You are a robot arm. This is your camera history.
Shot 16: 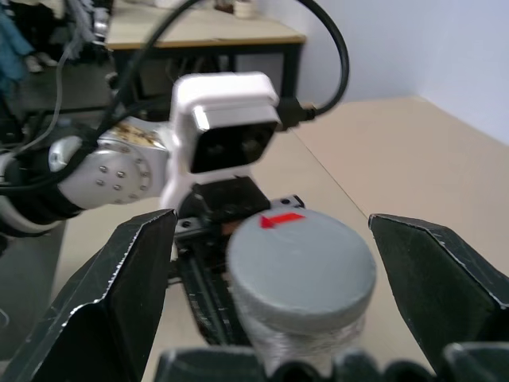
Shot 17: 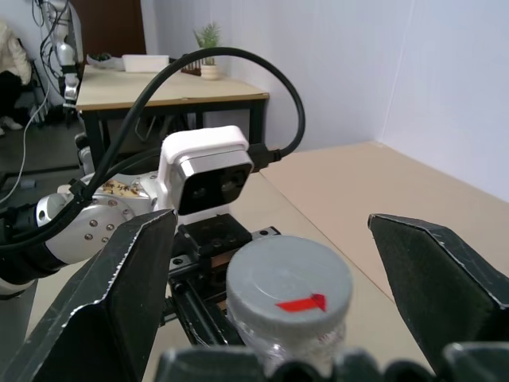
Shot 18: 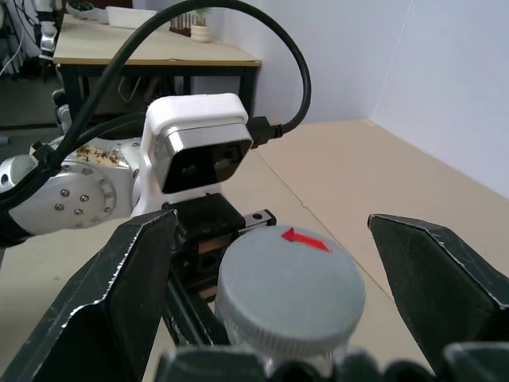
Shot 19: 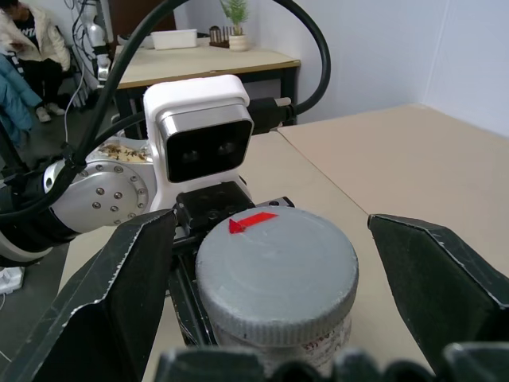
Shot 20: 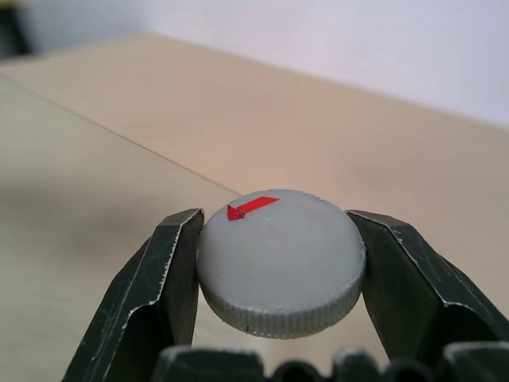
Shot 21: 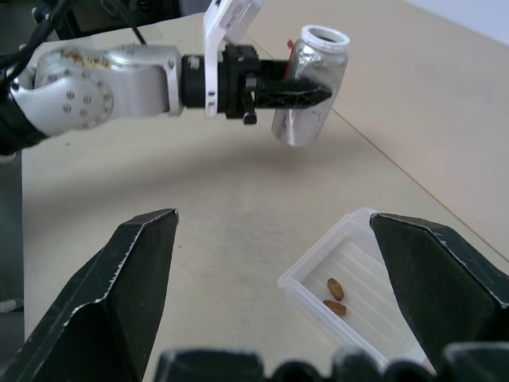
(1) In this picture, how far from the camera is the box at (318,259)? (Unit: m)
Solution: about 0.285m
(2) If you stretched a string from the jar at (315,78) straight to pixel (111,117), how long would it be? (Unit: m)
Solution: about 0.182m
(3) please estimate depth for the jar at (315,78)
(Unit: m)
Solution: about 0.279m
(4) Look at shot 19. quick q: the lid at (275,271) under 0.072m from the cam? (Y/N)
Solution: N
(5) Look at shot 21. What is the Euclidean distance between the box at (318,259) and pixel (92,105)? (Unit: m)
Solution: about 0.232m
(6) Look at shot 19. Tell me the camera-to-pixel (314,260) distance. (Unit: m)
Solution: about 0.094m
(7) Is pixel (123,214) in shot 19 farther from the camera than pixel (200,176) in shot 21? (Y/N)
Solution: N
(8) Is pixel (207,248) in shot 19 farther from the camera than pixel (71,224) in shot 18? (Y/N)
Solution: N
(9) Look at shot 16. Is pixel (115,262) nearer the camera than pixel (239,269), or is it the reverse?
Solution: pixel (115,262)
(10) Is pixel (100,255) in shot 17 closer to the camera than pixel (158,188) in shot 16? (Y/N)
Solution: Y
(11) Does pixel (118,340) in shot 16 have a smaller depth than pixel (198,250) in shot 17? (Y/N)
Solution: Y
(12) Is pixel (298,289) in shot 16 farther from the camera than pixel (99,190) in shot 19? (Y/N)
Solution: N
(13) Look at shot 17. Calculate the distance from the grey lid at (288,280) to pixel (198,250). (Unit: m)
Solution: about 0.075m
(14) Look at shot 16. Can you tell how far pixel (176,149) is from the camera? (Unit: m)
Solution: about 0.163m
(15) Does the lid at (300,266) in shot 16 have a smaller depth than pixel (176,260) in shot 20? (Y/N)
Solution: N
